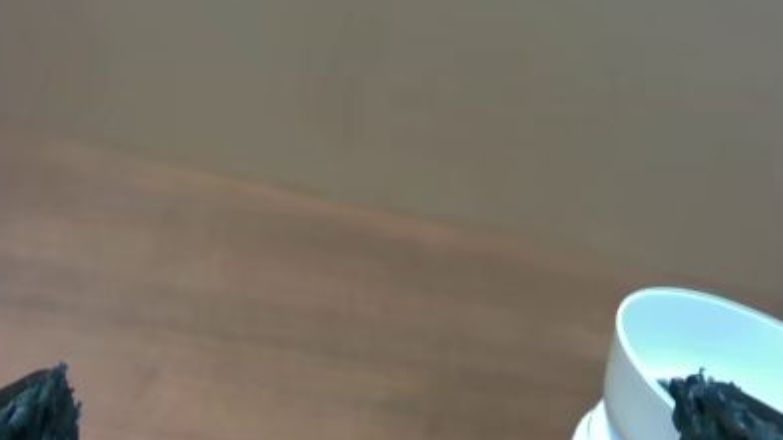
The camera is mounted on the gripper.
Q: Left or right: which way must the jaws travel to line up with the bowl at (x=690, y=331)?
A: The answer is right.
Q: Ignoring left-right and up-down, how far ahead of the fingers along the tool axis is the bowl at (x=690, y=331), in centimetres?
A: Approx. 25.2 cm.
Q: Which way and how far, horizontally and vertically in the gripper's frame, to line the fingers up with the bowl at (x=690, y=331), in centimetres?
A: Go 18.8 cm right and 19.2 cm down.
